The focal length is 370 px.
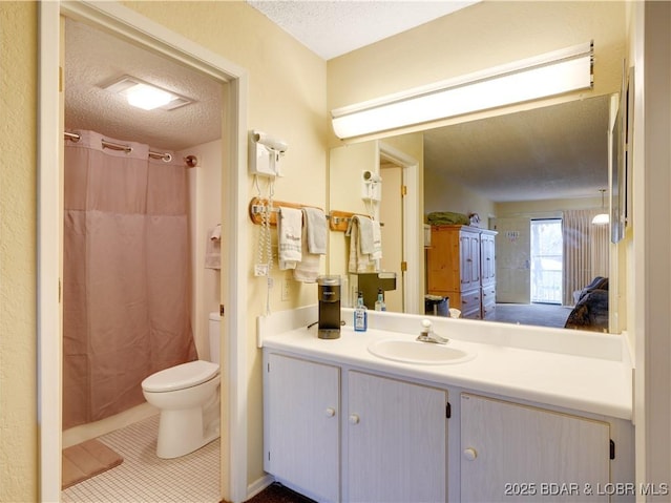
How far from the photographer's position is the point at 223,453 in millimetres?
1729

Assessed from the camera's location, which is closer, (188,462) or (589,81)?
(589,81)

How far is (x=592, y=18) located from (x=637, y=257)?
49.6 inches

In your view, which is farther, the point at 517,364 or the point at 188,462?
the point at 188,462

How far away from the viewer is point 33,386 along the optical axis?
1.09 m

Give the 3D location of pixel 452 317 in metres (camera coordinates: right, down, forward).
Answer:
(0.59, 0.33, 1.84)

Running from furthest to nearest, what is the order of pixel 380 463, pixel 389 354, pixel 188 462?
1. pixel 188 462
2. pixel 389 354
3. pixel 380 463

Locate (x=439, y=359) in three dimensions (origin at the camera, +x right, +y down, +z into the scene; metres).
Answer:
(0.47, 0.49, 1.66)

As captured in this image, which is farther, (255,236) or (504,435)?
(255,236)

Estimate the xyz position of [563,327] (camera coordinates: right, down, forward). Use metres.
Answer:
(0.98, 0.32, 1.57)

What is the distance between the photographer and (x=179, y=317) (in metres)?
3.01

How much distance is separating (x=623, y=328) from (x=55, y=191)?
6.75 ft

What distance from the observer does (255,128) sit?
180cm

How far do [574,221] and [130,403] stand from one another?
299 cm

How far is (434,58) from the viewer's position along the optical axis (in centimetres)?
187

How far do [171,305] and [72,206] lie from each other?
39.6 inches

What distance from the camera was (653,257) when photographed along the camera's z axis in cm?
71

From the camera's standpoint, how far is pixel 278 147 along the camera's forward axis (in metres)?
1.81

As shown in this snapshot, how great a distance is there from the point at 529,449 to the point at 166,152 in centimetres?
316

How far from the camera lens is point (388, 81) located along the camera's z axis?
202 cm

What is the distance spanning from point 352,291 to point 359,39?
1428 mm

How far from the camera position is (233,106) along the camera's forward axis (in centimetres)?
171

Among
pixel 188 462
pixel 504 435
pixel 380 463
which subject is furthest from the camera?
pixel 188 462
